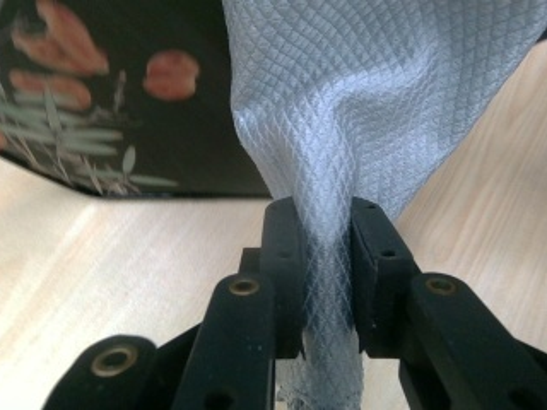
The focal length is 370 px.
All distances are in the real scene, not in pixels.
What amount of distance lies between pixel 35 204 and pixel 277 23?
0.501ft

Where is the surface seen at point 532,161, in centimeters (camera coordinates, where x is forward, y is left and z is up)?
(21.2, -15.2, 2.6)

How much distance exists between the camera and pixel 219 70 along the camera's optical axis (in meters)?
0.109

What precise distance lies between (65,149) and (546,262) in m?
0.235

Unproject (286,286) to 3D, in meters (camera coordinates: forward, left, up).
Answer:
(0.071, -0.002, -0.015)

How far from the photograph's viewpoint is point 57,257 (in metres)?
0.169

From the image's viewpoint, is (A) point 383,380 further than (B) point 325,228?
Yes

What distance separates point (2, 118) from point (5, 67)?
0.079 feet

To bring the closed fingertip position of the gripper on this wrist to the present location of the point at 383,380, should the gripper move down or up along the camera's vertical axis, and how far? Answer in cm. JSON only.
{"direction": "down", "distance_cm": 7.3}

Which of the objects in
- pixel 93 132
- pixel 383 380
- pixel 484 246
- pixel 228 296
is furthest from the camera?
pixel 484 246

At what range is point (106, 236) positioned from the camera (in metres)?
0.174

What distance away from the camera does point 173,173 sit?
156 millimetres

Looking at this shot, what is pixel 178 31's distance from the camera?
0.097 metres

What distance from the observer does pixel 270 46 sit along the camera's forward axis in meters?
0.081

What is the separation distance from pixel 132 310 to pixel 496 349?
0.151m

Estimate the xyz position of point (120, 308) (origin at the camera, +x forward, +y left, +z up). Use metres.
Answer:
(0.166, 0.068, -0.046)

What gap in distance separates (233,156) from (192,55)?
5.1cm

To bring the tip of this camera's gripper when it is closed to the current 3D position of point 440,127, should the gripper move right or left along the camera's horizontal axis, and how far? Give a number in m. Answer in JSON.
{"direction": "right", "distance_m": 0.032}

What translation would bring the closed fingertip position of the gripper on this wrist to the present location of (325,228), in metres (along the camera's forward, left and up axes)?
(-0.031, 0.001, 0.002)

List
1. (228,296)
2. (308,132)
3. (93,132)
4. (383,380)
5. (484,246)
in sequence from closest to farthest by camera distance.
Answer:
(228,296)
(308,132)
(93,132)
(383,380)
(484,246)

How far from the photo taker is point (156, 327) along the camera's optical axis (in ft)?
0.541

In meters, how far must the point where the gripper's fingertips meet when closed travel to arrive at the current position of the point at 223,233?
0.077

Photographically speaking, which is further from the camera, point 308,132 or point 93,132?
point 93,132

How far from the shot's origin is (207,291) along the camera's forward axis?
172mm

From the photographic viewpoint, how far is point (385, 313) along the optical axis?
0.233ft

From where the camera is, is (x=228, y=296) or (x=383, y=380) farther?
(x=383, y=380)
